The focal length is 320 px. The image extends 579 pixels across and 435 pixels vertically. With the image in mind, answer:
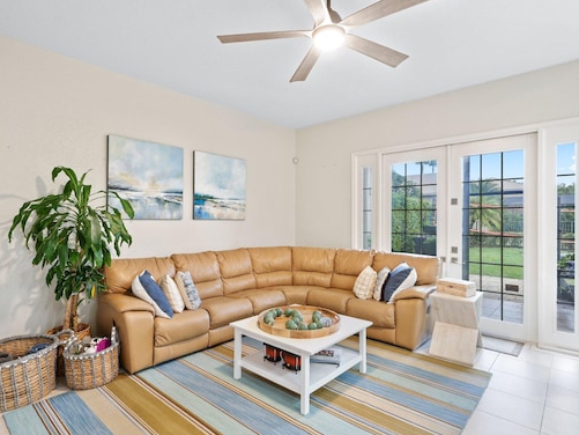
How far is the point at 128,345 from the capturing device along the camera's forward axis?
2.67 m

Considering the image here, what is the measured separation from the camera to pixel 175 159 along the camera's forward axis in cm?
392

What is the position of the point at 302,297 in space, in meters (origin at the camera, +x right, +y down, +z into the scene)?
(0.15, 1.03, 4.17)

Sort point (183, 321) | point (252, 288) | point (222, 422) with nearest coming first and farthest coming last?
point (222, 422), point (183, 321), point (252, 288)

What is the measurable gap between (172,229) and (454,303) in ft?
10.6

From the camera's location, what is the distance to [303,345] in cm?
235

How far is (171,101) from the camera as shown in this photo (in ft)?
12.8

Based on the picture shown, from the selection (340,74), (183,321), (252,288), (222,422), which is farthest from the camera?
(252,288)

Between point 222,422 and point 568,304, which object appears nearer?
point 222,422

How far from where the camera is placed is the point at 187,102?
4083 millimetres

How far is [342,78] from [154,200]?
8.36 ft

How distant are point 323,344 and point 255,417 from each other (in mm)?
670

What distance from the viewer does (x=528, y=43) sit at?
2981mm

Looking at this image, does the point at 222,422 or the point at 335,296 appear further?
the point at 335,296

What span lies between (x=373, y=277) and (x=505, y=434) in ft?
6.21

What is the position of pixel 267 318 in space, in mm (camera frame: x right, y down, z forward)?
(-191, 850, 2715)

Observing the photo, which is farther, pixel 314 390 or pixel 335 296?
pixel 335 296

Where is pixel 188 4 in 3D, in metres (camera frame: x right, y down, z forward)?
(-0.74, -1.55, 2.33)

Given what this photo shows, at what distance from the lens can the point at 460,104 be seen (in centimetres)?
401

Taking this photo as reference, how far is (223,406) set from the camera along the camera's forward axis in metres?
2.31

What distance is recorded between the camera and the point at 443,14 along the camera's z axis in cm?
252

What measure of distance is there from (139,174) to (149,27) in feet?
5.09

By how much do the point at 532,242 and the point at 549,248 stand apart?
15 cm
